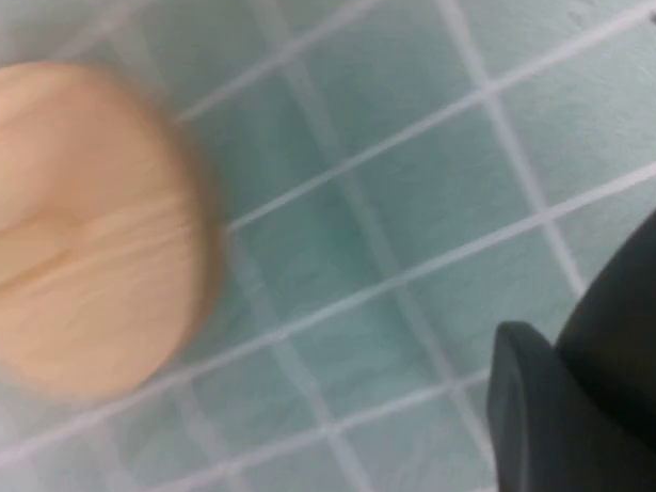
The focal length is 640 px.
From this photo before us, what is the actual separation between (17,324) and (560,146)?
200mm

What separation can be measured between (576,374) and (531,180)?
9.7 centimetres

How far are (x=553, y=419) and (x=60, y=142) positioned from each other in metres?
0.193

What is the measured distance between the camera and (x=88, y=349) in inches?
9.34

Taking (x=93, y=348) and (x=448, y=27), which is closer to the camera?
(x=448, y=27)

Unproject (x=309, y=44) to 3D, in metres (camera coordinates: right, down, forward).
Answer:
(-0.006, -0.062, 0.200)

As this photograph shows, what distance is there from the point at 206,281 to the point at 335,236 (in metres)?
0.049

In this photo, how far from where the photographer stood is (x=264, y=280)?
0.227m

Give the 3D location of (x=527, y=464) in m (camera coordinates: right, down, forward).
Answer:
(0.022, 0.024, 0.072)

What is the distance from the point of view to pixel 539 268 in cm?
19.5

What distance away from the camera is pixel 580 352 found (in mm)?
108

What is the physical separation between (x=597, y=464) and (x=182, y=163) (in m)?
0.177

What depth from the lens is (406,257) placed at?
20.8cm

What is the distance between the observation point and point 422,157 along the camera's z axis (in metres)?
0.198

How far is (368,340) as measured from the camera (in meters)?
0.220

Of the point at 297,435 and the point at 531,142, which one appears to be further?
the point at 297,435

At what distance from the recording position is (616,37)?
174 mm

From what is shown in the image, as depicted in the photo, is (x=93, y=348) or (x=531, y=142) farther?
(x=93, y=348)

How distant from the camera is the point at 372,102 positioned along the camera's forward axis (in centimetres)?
19.8

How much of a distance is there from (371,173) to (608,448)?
13.6cm

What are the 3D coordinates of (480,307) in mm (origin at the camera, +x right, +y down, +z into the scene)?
(48, 20, 204)
